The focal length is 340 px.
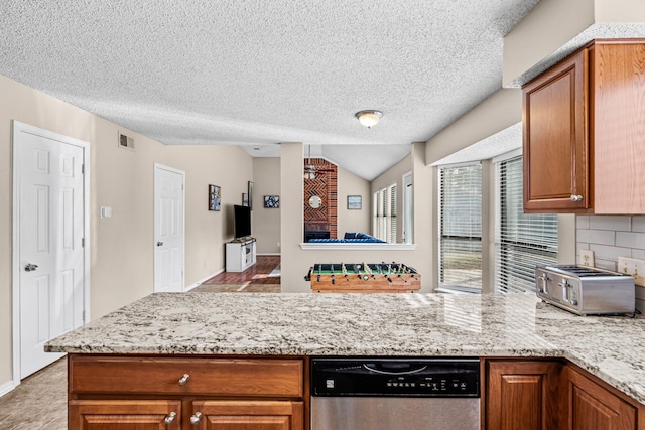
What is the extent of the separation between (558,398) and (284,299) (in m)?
1.22

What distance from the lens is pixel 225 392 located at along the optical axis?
3.98 feet

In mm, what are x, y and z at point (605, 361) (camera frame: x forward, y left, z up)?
(1053, -869, -449)

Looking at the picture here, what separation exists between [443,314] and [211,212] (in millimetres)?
6024

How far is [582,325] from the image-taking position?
1.39 metres

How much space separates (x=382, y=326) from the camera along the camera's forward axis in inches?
54.7

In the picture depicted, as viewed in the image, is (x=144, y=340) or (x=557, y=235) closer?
(x=144, y=340)

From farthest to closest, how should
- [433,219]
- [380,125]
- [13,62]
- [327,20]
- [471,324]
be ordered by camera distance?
[433,219], [380,125], [13,62], [327,20], [471,324]

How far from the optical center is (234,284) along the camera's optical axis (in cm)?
620

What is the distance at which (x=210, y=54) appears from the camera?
2170 mm

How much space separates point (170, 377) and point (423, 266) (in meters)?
3.93

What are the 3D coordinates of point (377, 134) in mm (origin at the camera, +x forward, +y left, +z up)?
(4301, -690, 1013)

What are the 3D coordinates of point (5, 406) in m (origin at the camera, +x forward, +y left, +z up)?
(2.31, 2.14, -1.29)

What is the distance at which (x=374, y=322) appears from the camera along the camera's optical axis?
1.44 meters

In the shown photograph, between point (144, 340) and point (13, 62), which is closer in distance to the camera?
point (144, 340)

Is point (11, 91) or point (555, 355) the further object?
point (11, 91)

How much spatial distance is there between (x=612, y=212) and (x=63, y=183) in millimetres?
3915

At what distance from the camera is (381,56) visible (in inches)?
86.1

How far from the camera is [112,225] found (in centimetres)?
379

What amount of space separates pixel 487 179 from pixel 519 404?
3.27 meters

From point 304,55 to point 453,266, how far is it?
3.45 m

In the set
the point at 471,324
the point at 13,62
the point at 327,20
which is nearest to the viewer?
the point at 471,324

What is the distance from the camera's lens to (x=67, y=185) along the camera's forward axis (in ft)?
10.4
